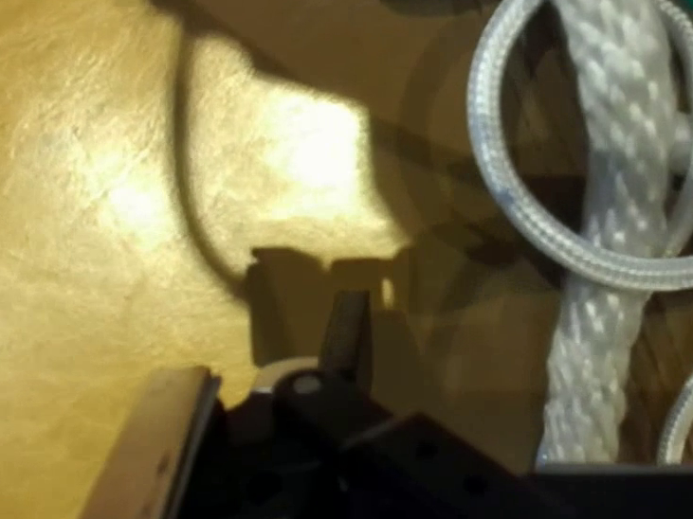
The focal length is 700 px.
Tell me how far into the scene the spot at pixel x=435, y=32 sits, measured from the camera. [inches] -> That's 6.0 in.
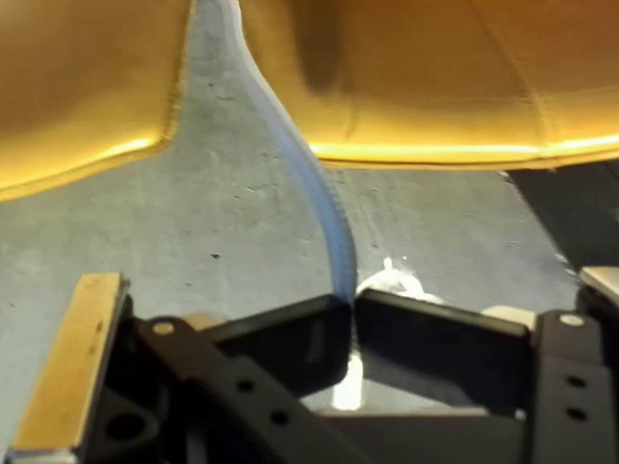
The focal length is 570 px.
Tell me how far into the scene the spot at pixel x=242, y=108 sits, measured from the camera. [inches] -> That's 21.8 in.
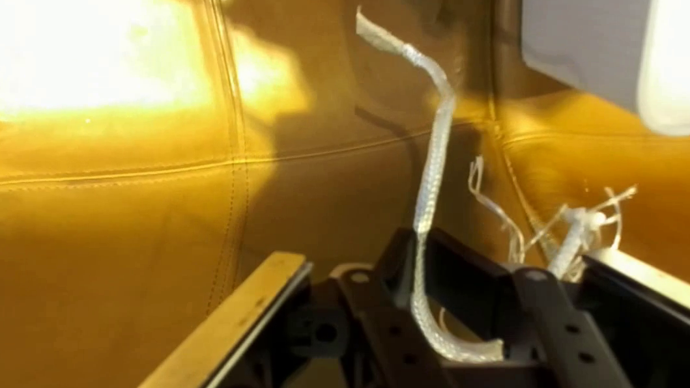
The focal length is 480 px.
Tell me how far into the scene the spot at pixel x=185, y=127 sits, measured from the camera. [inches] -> That's 15.5 in.
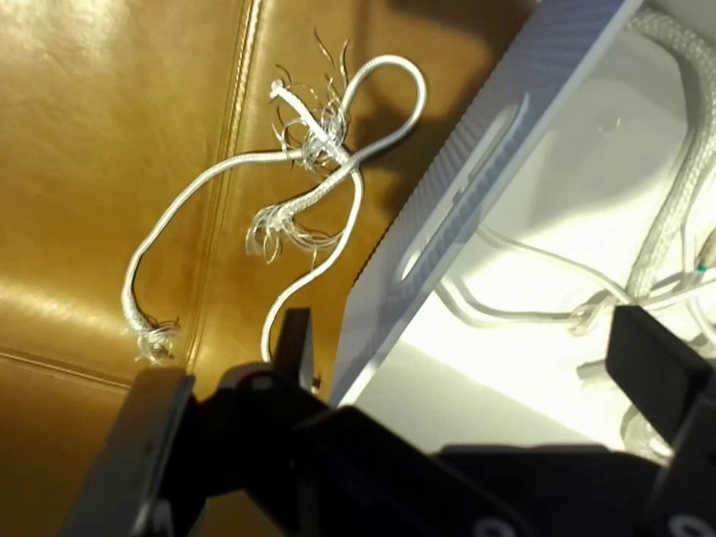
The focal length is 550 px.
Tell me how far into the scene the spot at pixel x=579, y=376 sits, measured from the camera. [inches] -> That's 16.5 in.
